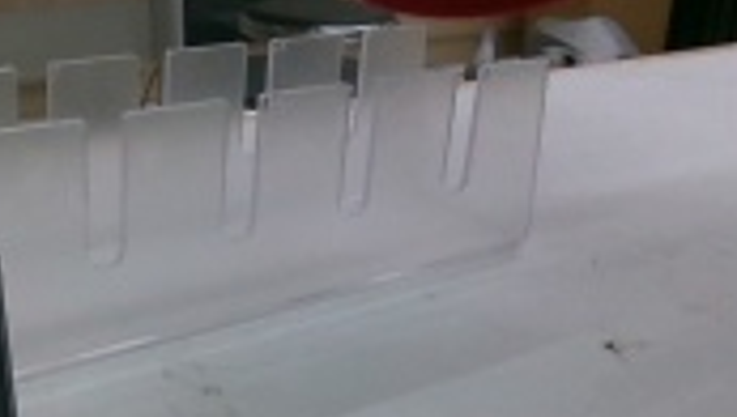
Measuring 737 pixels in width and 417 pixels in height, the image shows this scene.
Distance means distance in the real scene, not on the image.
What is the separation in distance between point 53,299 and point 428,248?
0.409ft

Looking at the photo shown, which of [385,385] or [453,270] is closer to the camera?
[385,385]

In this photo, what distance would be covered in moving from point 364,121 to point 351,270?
0.048m

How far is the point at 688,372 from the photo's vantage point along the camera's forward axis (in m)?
0.259

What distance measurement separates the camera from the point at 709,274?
318 millimetres

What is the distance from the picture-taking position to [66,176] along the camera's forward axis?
0.226 metres

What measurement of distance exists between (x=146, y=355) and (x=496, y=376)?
96mm

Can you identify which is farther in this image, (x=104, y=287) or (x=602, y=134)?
(x=602, y=134)

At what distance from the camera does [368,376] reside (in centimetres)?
24.8

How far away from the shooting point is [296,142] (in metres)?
0.262

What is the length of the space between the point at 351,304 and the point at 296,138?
58 millimetres

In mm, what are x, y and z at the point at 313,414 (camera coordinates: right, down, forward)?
(-14, 52, 231)

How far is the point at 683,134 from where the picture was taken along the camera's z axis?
46.5 centimetres

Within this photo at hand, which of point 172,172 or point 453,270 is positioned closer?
point 172,172

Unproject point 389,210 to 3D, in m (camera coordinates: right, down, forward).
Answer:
(0.006, 0.001, 0.291)

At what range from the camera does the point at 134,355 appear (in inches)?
9.94

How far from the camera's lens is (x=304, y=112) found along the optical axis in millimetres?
260

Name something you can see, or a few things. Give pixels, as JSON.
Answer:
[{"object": "clear plastic rack", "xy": [117, 206]}]
